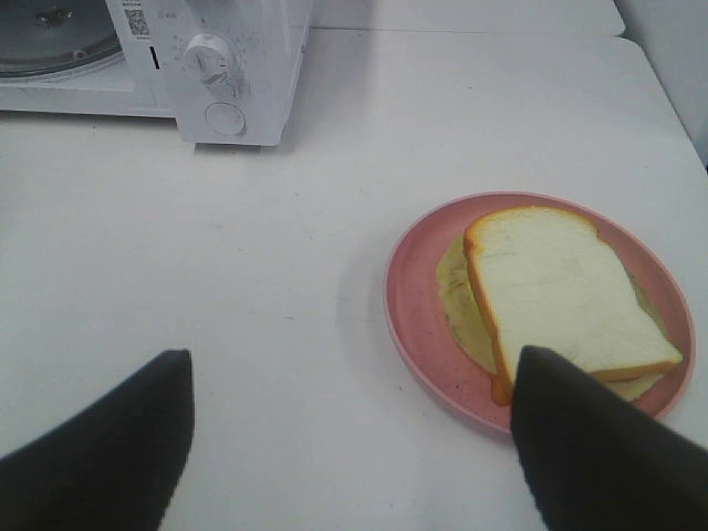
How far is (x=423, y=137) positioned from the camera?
0.55 meters

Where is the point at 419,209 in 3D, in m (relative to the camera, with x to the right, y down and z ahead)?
(0.058, -0.030, 0.488)

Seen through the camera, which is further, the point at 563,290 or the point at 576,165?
the point at 576,165

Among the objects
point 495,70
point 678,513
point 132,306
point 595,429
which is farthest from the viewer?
point 495,70

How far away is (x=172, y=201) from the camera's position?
494 mm

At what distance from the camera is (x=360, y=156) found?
534 millimetres

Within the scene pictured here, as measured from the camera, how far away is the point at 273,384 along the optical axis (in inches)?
15.02

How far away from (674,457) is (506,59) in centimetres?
63.0

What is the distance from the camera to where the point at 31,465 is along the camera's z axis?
0.07 metres

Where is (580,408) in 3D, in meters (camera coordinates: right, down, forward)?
(0.037, 0.027, 0.092)

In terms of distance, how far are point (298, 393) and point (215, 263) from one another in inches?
5.29

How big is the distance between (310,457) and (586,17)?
634 mm

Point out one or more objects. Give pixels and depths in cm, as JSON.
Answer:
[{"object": "pink plate", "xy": [416, 299], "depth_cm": 41.8}, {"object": "sandwich", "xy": [558, 294], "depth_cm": 36.7}]

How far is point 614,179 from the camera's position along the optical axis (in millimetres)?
514

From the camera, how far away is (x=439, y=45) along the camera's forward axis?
66.0 cm

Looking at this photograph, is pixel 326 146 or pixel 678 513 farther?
pixel 326 146

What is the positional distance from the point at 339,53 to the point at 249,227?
11.07 inches

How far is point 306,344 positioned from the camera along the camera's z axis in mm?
402
